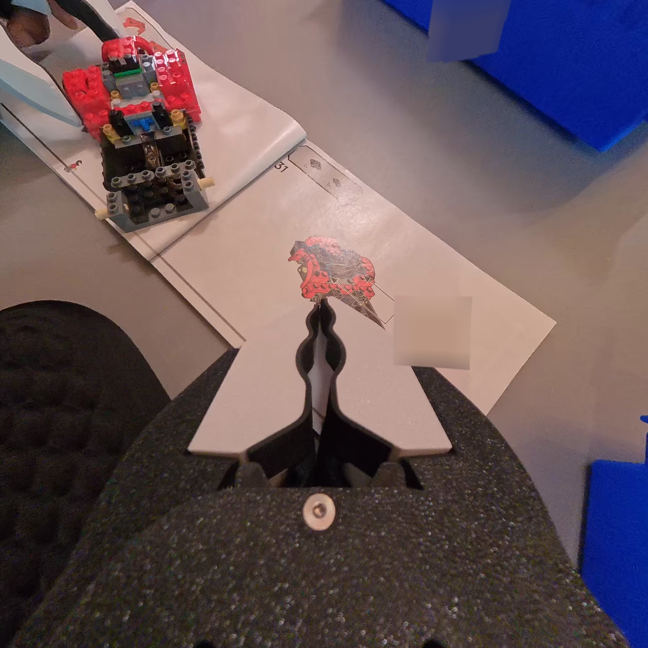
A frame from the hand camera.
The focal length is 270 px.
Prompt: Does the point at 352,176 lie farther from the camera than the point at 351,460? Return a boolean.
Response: True

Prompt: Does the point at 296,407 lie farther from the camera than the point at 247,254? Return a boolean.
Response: False

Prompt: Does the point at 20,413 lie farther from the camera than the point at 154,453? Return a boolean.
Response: True

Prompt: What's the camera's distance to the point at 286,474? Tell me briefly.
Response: Roughly 124 millimetres from the viewpoint.

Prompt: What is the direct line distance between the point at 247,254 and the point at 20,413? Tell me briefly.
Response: Roughly 122 millimetres in a straight line.

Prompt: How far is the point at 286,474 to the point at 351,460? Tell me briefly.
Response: The distance is about 65 millimetres.

